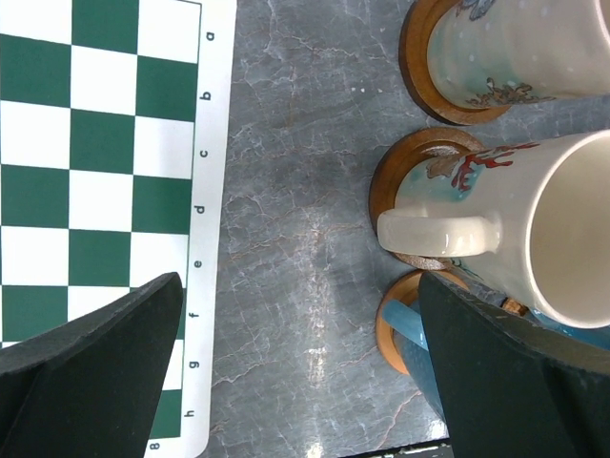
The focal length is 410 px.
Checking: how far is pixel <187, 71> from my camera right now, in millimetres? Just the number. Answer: 264
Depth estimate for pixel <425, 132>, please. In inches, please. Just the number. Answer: 12.0
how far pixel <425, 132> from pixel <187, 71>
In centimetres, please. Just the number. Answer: 17.2
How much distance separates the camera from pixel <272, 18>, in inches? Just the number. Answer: 10.8
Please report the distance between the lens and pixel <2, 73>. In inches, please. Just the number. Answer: 9.3
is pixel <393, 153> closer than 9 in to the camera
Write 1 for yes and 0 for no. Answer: 0
